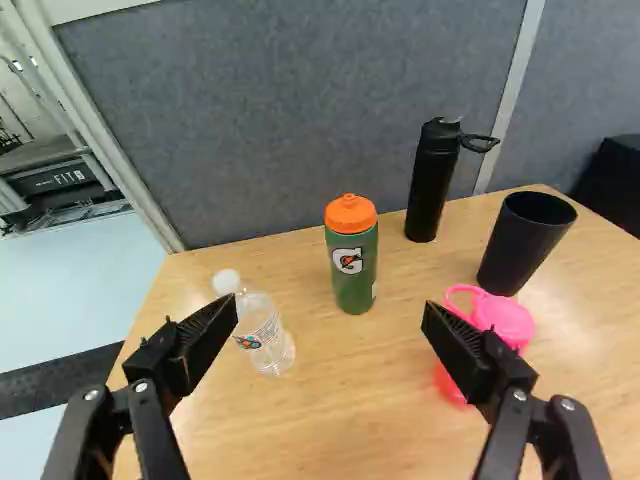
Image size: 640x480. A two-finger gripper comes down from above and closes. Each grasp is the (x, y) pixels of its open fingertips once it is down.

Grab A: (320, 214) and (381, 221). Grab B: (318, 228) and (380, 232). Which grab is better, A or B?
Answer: A

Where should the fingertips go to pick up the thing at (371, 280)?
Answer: [[317, 221], [384, 217]]

